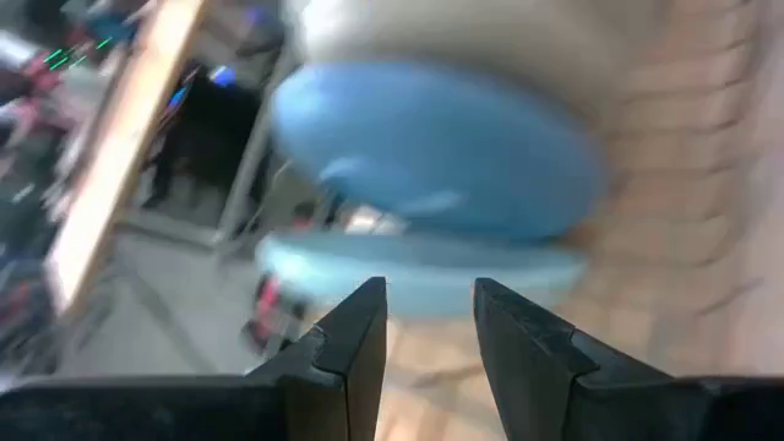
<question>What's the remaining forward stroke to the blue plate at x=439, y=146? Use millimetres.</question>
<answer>approximately 68 millimetres</answer>
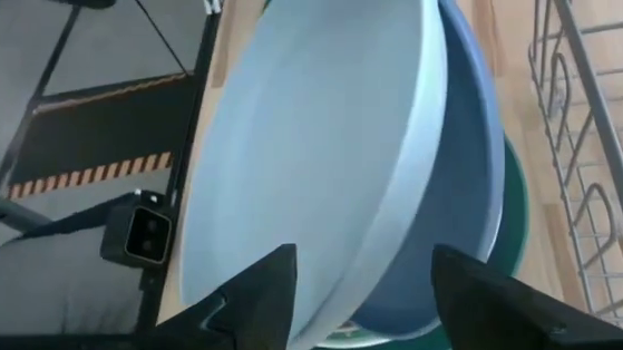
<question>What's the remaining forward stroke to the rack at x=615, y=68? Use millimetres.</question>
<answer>approximately 227 millimetres</answer>
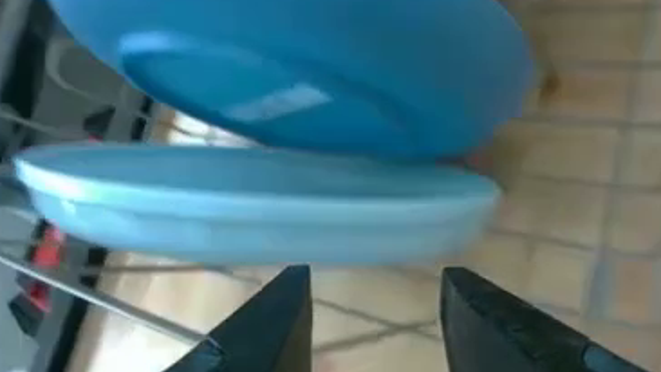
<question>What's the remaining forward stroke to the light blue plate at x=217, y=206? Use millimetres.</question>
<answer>approximately 45 millimetres</answer>
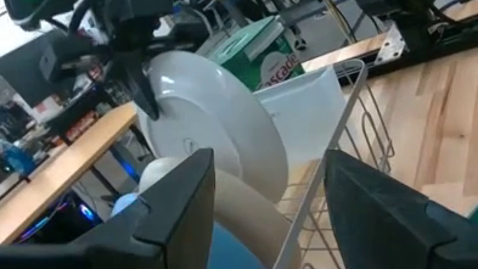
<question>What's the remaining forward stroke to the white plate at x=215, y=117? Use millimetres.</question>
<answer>approximately 251 millimetres</answer>
